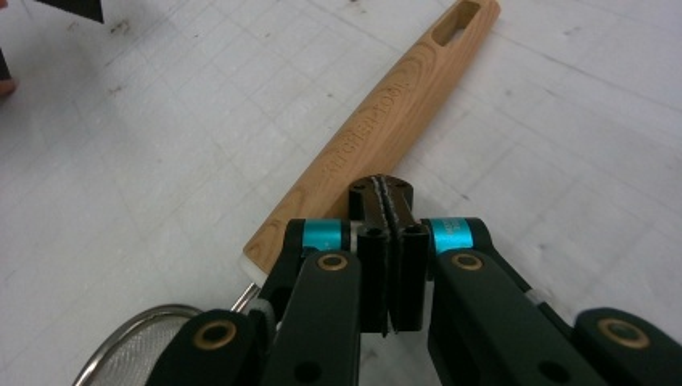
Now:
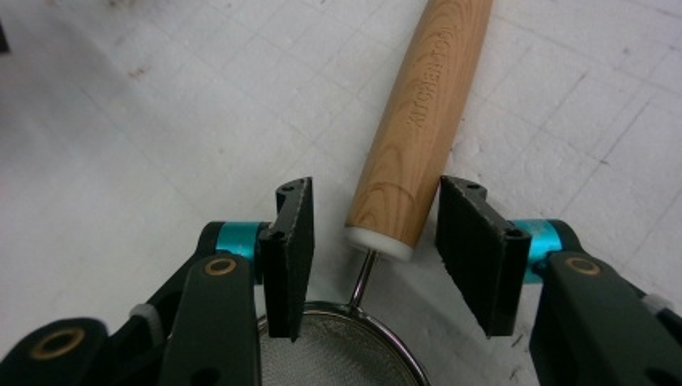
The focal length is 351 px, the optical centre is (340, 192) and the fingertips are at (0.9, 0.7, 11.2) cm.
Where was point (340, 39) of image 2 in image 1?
[272, 69]
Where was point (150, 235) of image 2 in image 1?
[90, 228]
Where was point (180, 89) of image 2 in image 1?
[143, 105]
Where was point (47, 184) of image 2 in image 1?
[29, 178]
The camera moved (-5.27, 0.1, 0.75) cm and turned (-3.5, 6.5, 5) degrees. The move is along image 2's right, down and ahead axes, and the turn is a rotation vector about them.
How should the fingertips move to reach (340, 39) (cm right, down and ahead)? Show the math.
Match in image 1: (272, 69)
Lens distortion: small
Without the rotation = (272, 69) rotated by (3.5, -6.5, -5) degrees = (215, 49)
Shift in x = 215 − 340 = -125 px
Pixels from centre = 215 − 340 = -125 px
Depth = (focal length × move right − pixels from centre × move ahead) ÷ shift = (351 × (-5.27) − (-125) × 0.75) ÷ (-125) = (-1849.77 − (-93.75)) ÷ (-125) = -1756.02 ÷ (-125) = 14.0 cm
Right of the camera = (x − centre x) × depth ÷ focal length = (340 − 340) × 14.0 ÷ 351 = 0.0 cm
Down from the camera = (y − centre y) × depth ÷ focal length = (39 − 192) × 14.0 ÷ 351 = -6.1 cm
Offset = (right, down, depth) − fingertips = (0.0, -6.1, 14.0) − (0.9, 0.7, 11.2) = (-0.9, -6.8, 2.8) cm
If I closed now, would that point be between the fingertips? no
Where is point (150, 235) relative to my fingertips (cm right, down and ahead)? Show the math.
Match in image 1: (90, 228)
Lens distortion: small
Without the rotation = (90, 228) rotated by (3.5, -6.5, -5) degrees = (30, 234)
Shift in x = 30 − 150 = -120 px
Pixels from centre = 30 − 340 = -310 px
Depth = (focal length × move right − pixels from centre × move ahead) ÷ shift = (351 × (-5.27) − (-310) × 0.75) ÷ (-120) = (-1849.77 − (-232.5)) ÷ (-120) = -1617.27 ÷ (-120) = 13.5 cm
Right of the camera = (x − centre x) × depth ÷ focal length = (150 − 340) × 13.5 ÷ 351 = -7.3 cm
Down from the camera = (y − centre y) × depth ÷ focal length = (235 − 192) × 13.5 ÷ 351 = 1.7 cm
Offset = (right, down, depth) − fingertips = (-7.3, 1.7, 13.5) − (0.9, 0.7, 11.2) = (-8.2, 1.0, 2.3) cm
If I closed now, would that point be between the fingertips? no
